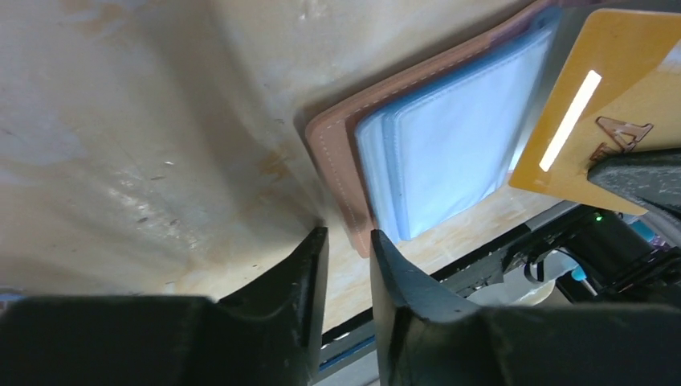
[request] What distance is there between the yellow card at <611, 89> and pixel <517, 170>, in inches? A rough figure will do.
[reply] 2 in
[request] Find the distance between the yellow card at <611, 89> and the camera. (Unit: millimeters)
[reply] 106 mm
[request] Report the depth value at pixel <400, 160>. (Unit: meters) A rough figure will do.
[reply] 0.11 m
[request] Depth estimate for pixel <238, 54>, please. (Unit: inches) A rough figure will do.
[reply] 3 in
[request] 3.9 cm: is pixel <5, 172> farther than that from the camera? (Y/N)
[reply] Y
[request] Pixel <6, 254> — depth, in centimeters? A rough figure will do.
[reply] 9 cm
